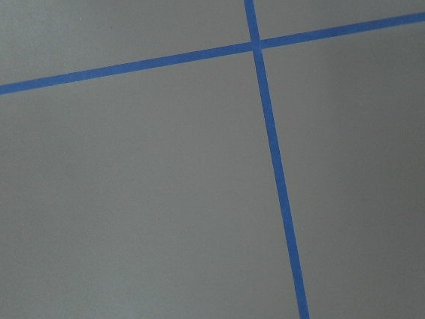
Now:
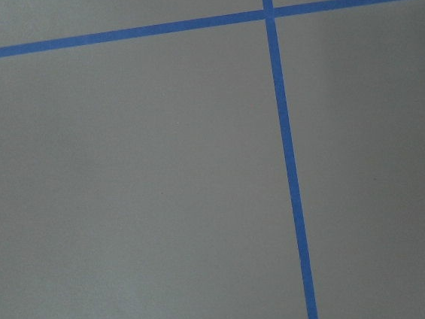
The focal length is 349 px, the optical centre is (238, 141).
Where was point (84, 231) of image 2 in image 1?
[86, 257]
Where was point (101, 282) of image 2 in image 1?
[102, 306]
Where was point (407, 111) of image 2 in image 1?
[390, 133]
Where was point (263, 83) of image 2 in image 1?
[252, 110]
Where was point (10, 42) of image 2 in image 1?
[12, 79]
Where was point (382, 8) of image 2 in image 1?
[362, 37]
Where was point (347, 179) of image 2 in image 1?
[335, 200]
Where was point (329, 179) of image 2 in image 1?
[318, 200]
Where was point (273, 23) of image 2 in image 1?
[260, 54]
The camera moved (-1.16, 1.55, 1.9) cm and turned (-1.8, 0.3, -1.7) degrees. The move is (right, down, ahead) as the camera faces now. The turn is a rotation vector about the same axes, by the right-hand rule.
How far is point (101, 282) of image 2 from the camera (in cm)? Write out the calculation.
Match in image 1: (102, 306)
Lens distortion: small
With the camera's turn undone = (102, 306) rotated by (1.8, -0.3, 1.7) degrees = (97, 289)
Parallax in y = 289 - 282 = 7 px, too small to triangulate
Depth by eye ≈ 37.2 cm
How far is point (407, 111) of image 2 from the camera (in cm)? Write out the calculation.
Match in image 1: (390, 133)
Lens distortion: small
With the camera's turn undone = (390, 133) rotated by (1.8, -0.3, 1.7) degrees = (388, 127)
Parallax in x = 388 - 407 = -19 px
Pixels from centre = 388 - 238 = 150 px
Depth = (focal length · move right - pixels from centre · move ahead) / parallax = (349 · (-1.16) - 150 · 1.9) / (-19) = (-404.84 - 285) / (-19) = -689.84 / (-19) = 36.3 cm
